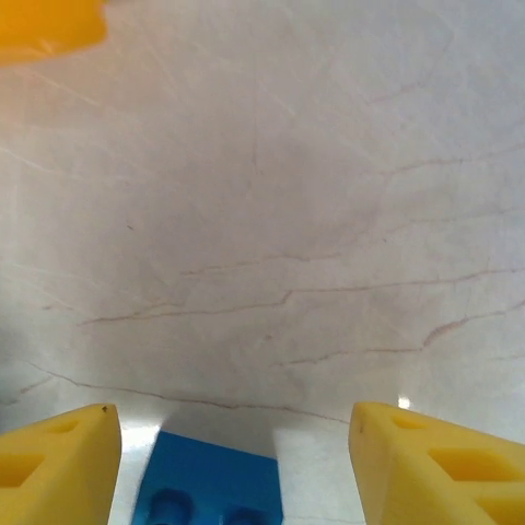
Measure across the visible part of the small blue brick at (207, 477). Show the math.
Physical size ≈ 3.2 cm
Edges: (143, 477), (278, 477)
Size in pixels = 278 - 143 = 135 px
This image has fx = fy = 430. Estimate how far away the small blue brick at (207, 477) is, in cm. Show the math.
Distance from the camera = focal length × physical size / size in pixels = 430 × 3.2 / 135 = 10.2 cm
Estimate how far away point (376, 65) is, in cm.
9.1
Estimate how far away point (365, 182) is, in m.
0.095
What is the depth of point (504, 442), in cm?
6.9
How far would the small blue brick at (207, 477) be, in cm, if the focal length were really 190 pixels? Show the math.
Distance from the camera = focal length × physical size / size in pixels = 190 × 3.2 / 135 = 4.5 cm
